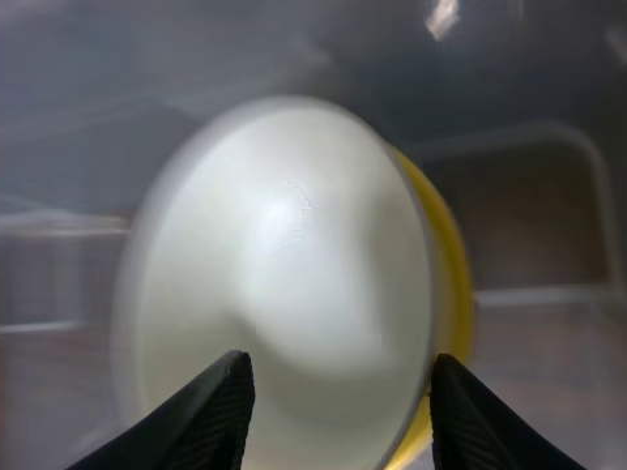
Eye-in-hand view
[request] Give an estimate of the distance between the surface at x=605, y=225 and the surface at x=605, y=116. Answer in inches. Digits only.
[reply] 1.8
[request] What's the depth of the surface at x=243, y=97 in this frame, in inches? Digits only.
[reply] 9.0
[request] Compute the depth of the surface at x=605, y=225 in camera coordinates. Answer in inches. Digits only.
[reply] 6.5
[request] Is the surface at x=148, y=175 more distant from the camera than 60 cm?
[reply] no
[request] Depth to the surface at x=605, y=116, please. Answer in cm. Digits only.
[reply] 16.8
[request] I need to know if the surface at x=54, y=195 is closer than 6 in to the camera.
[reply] no
